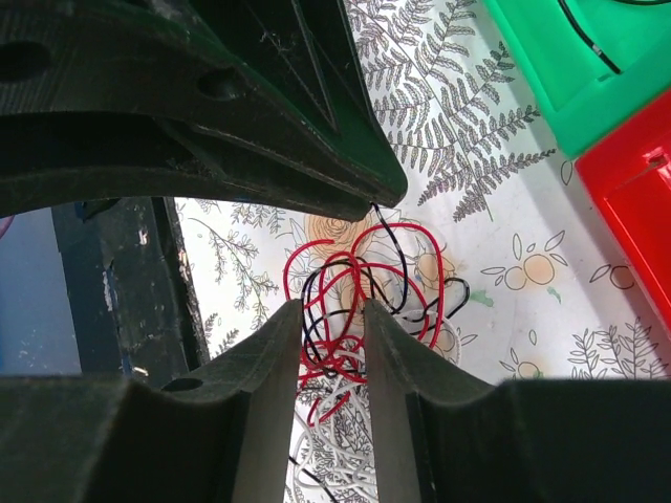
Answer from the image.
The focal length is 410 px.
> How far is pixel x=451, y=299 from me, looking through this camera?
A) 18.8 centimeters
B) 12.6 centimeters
A) 18.8 centimeters
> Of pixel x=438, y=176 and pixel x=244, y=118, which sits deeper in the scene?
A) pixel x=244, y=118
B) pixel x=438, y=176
B) pixel x=438, y=176
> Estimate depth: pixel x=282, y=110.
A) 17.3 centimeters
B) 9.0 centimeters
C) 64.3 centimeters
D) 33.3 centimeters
B) 9.0 centimeters
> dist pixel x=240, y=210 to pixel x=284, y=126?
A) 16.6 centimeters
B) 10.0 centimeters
A) 16.6 centimeters
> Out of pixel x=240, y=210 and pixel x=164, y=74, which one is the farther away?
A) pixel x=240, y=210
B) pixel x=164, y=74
A) pixel x=240, y=210
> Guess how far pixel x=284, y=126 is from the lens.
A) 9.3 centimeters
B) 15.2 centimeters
A) 9.3 centimeters
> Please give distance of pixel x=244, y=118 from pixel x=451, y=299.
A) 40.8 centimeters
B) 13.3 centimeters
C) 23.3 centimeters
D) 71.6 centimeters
B) 13.3 centimeters
